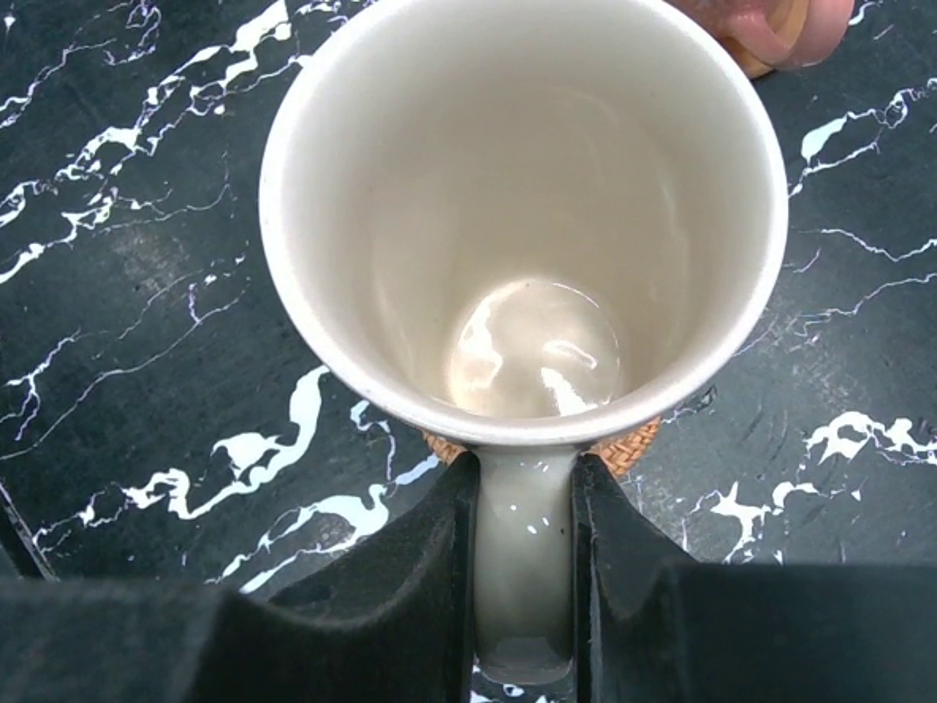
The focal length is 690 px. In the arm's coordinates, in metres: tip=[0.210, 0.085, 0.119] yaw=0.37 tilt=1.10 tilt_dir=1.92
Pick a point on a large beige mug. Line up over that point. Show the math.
Large beige mug: at (523, 181)
Where the gripper would land: (528, 468)
Offset right in the image ≈ -0.001 m
Offset up in the image ≈ 0.066 m
Image right, in the arm's axes = (cos(yaw), sin(yaw)) = (cos(0.37), sin(0.37)) = (0.932, 0.362)
Image up, in the arm's axes = (-sin(yaw), cos(yaw)) = (-0.362, 0.932)
Move = offset right × image right + offset up × image up = -0.001 × (0.932, 0.362) + 0.066 × (-0.362, 0.932) = (-0.025, 0.061) m
Goal = tip + move = (0.210, 0.085) + (-0.025, 0.061) = (0.185, 0.146) m
Length of the move = √((-0.025)² + 0.061²) = 0.066 m
Already lined up (within 0.02 m)? 0.066 ≥ 0.02, so no
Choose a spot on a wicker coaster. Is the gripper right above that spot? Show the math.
Wicker coaster: at (625, 458)
Where the gripper would land: (528, 468)
Offset right in the image ≈ 0.035 m
Offset up in the image ≈ 0.014 m
Image right, in the arm's axes = (cos(yaw), sin(yaw)) = (cos(0.37), sin(0.37)) = (0.932, 0.362)
Image up, in the arm's axes = (-sin(yaw), cos(yaw)) = (-0.362, 0.932)
Move = offset right × image right + offset up × image up = 0.035 × (0.932, 0.362) + 0.014 × (-0.362, 0.932) = (0.028, 0.026) m
Goal = tip + move = (0.210, 0.085) + (0.028, 0.026) = (0.238, 0.111) m
Length of the move = √(0.028² + 0.026²) = 0.038 m
Lined up (within 0.02 m)? 0.038 ≥ 0.02, so no
